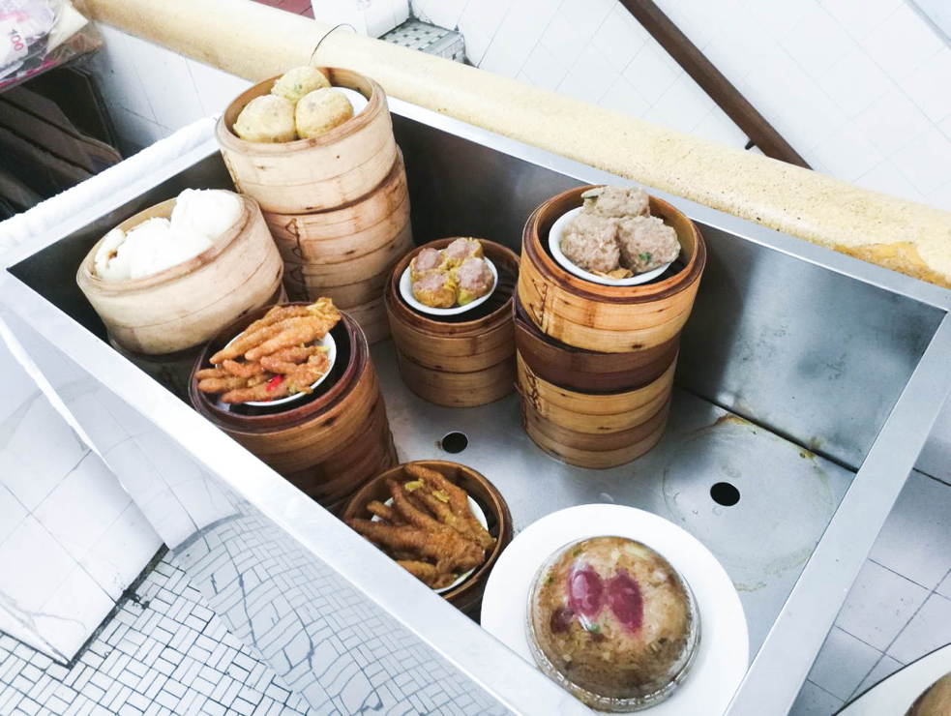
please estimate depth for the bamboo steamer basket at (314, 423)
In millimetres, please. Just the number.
738
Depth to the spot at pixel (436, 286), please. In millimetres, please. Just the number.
852
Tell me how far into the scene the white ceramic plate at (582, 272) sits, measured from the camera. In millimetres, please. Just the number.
723
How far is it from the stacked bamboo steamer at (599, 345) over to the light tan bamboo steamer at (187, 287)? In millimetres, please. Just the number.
342
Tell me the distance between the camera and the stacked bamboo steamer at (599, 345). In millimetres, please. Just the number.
739
